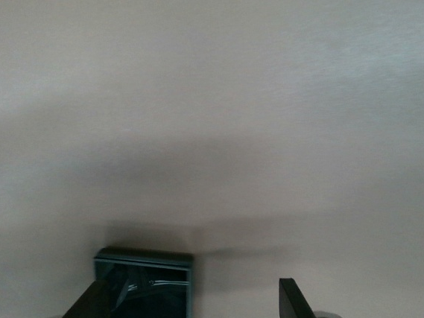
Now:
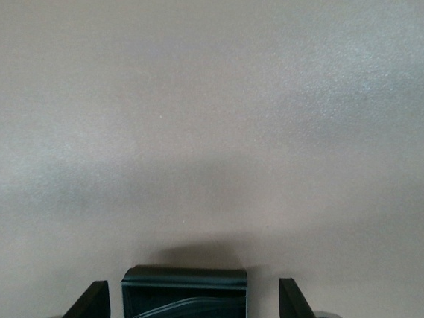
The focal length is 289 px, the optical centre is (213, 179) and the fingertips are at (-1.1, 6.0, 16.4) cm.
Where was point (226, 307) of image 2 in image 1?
[176, 284]
